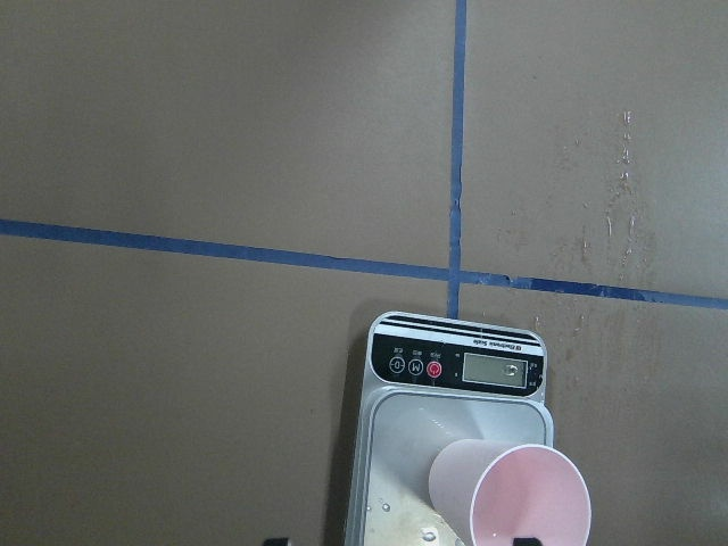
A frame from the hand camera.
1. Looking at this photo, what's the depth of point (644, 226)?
I'd estimate 49 centimeters.
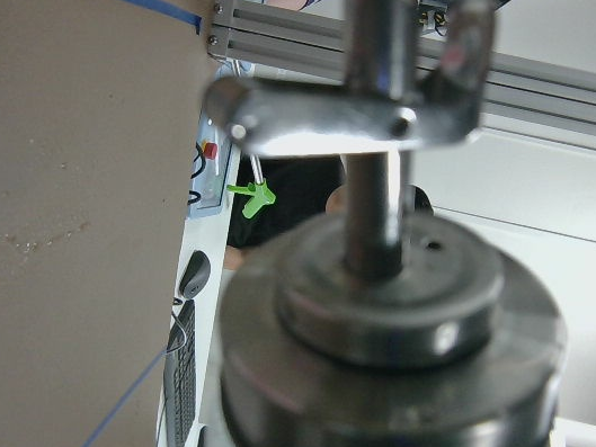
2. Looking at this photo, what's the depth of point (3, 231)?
I'd estimate 30 centimeters.
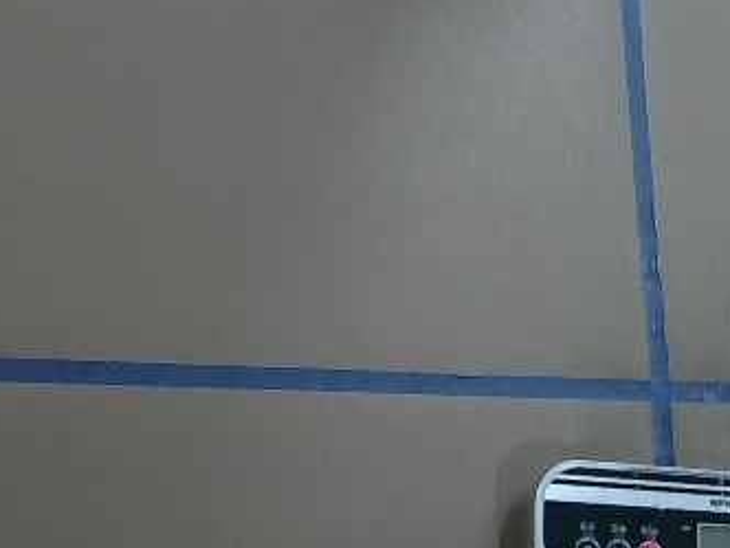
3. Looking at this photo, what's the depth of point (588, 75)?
I'd estimate 52 centimeters.
